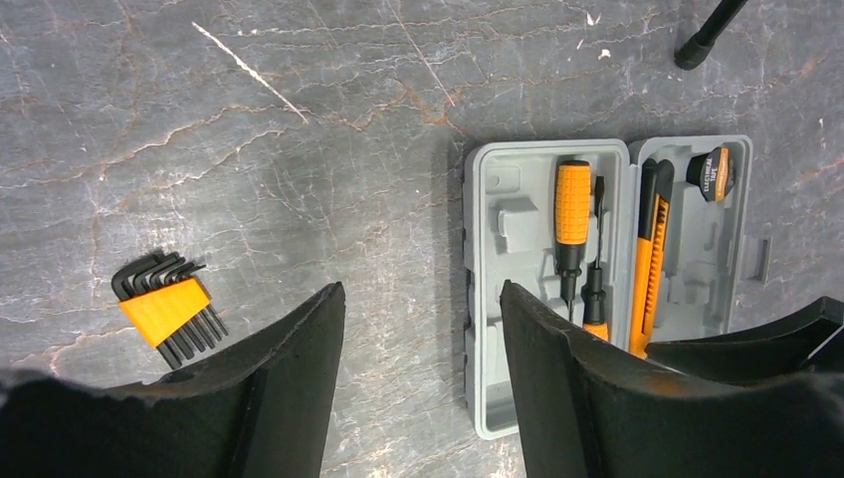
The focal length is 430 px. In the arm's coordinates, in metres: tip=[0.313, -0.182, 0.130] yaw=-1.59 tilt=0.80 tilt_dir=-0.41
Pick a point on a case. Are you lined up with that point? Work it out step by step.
Case: pixel (483, 249)
Where the gripper would land if lowered vertically: (352, 243)
Gap right in the picture: about 0.077 m
Gap up in the picture: about -0.006 m
Picture right, in the arm's axes = (cos(yaw), sin(yaw)) = (cos(-1.59), sin(-1.59)) = (-0.019, -1.000)
Picture up, in the arm's axes = (-sin(yaw), cos(yaw)) = (1.000, -0.019)
Move = gap right * picture right + gap up * picture up = 0.077 * (-0.019, -1.000) + (-0.006) * (1.000, -0.019) = (-0.007, -0.077) m
Target = tip + move = (0.313, -0.182) + (-0.007, -0.077) = (0.306, -0.259) m
Length of the move = sqrt((-0.007)^2 + (-0.077)^2) = 0.077 m
Lined up (within 0.02 m)? 0.077 >= 0.02, so no
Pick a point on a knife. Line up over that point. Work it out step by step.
Knife: pixel (648, 269)
Where the gripper would land if lowered vertically: (352, 243)
Gap right in the picture: about 0.217 m
Gap up in the picture: about -0.030 m
Picture right, in the arm's axes = (cos(yaw), sin(yaw)) = (cos(-1.59), sin(-1.59)) = (-0.019, -1.000)
Picture up, in the arm's axes = (-sin(yaw), cos(yaw)) = (1.000, -0.019)
Move = gap right * picture right + gap up * picture up = 0.217 * (-0.019, -1.000) + (-0.030) * (1.000, -0.019) = (-0.034, -0.216) m
Target = tip + move = (0.313, -0.182) + (-0.034, -0.216) = (0.279, -0.398) m
Length of the move = sqrt((-0.034)^2 + (-0.216)^2) = 0.219 m
Lined up before the move (within 0.02 m)? 0.219 >= 0.02, so no
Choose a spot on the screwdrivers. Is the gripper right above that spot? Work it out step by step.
Screwdrivers: pixel (572, 213)
Where the gripper would land if lowered vertically: (352, 243)
Gap right in the picture: about 0.144 m
Gap up in the picture: about 0.014 m
Picture right, in the arm's axes = (cos(yaw), sin(yaw)) = (cos(-1.59), sin(-1.59)) = (-0.019, -1.000)
Picture up, in the arm's axes = (-sin(yaw), cos(yaw)) = (1.000, -0.019)
Move = gap right * picture right + gap up * picture up = 0.144 * (-0.019, -1.000) + 0.014 * (1.000, -0.019) = (0.011, -0.144) m
Target = tip + move = (0.313, -0.182) + (0.011, -0.144) = (0.324, -0.326) m
Length of the move = sqrt(0.011^2 + (-0.144)^2) = 0.144 m
Lined up (within 0.02 m)? 0.144 >= 0.02, so no
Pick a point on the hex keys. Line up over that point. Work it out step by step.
Hex keys: pixel (165, 309)
Where the gripper would land if lowered vertically: (352, 243)
Gap right in the picture: about -0.099 m
Gap up in the picture: about -0.028 m
Picture right, in the arm's axes = (cos(yaw), sin(yaw)) = (cos(-1.59), sin(-1.59)) = (-0.019, -1.000)
Picture up, in the arm's axes = (-sin(yaw), cos(yaw)) = (1.000, -0.019)
Move = gap right * picture right + gap up * picture up = -0.099 * (-0.019, -1.000) + (-0.028) * (1.000, -0.019) = (-0.026, 0.100) m
Target = tip + move = (0.313, -0.182) + (-0.026, 0.100) = (0.287, -0.082) m
Length of the move = sqrt((-0.026)^2 + 0.100^2) = 0.103 m
Lined up before the move (within 0.02 m)? 0.103 >= 0.02, so no
